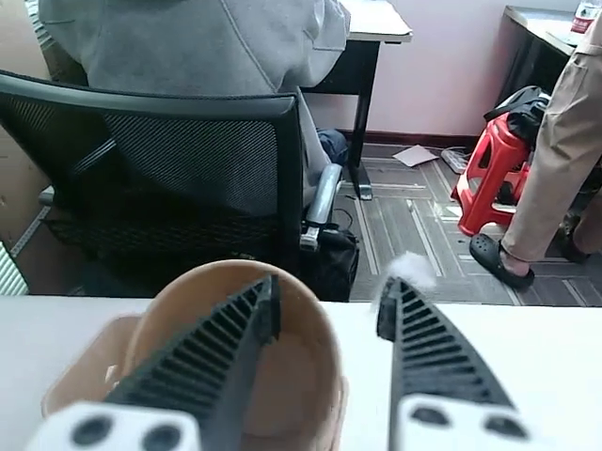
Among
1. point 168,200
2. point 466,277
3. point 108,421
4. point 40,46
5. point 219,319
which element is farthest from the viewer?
point 466,277

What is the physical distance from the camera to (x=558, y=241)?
1.764 meters

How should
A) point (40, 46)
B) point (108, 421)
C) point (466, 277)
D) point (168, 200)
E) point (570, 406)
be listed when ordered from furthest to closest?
point (466, 277), point (40, 46), point (168, 200), point (570, 406), point (108, 421)

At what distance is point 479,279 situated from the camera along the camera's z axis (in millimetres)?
1540

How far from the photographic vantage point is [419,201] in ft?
6.218

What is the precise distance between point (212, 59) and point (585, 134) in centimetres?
104.6

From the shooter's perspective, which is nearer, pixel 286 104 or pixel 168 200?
pixel 286 104

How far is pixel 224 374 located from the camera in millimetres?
91

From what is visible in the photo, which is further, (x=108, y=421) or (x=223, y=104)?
(x=223, y=104)

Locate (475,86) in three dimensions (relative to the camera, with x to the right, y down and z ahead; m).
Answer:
(0.817, -0.685, 2.098)

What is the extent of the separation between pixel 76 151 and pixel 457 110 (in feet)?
6.369

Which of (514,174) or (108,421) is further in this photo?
(514,174)

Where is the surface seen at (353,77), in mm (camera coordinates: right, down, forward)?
(179, -610, 1744)

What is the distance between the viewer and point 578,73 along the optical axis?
1.106 m

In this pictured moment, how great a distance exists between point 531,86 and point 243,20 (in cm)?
144.7

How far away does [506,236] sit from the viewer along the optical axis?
151.0 cm

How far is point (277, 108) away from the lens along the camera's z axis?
465 mm

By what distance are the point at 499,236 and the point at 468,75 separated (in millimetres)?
859

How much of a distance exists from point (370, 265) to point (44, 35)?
1.266m

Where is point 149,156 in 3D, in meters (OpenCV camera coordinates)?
(-0.233, -0.101, 0.619)

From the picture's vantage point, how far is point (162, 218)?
75.1 centimetres

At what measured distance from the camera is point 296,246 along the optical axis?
729 mm

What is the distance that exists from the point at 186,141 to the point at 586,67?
105.3 centimetres
